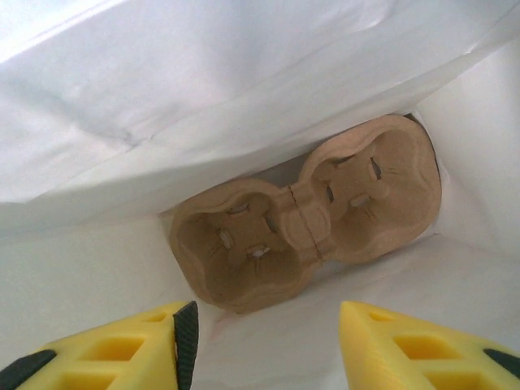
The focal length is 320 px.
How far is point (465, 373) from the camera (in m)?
0.056
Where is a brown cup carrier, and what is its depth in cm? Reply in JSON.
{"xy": [252, 240], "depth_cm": 28.8}
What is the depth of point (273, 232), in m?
0.283
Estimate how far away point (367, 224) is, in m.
0.265
